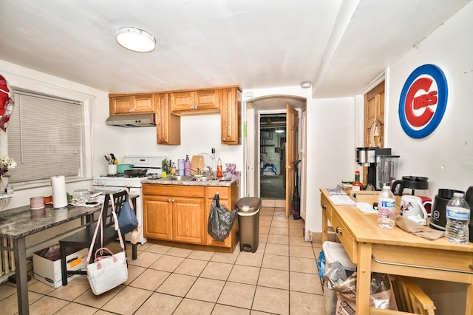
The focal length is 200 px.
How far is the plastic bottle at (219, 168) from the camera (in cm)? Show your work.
Opposite edges: (219, 157), (219, 178)
True size ≈ 31.9 cm
Size in the image = 178 - 157 = 21 px
Depth = focal length * true size / size in the image = 200 * 31.9 / 21 = 303.8 cm
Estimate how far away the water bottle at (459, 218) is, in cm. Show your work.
Opposite edges: (459, 192), (456, 243)
True size ≈ 23.7 cm
Size in the image = sqrt((459 - 456)^2 + (243 - 192)^2) = 51 px
Depth = focal length * true size / size in the image = 200 * 23.7 / 51 = 92.9 cm
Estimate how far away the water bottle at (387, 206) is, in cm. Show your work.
Opposite edges: (386, 184), (386, 229)
True size ≈ 25.4 cm
Size in the image = 229 - 184 = 45 px
Depth = focal length * true size / size in the image = 200 * 25.4 / 45 = 112.9 cm
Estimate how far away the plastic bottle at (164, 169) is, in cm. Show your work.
Opposite edges: (165, 158), (163, 177)
True size ≈ 31.7 cm
Size in the image = sqrt((165 - 163)^2 + (177 - 158)^2) = 19 px
Depth = focal length * true size / size in the image = 200 * 31.7 / 19 = 333.7 cm
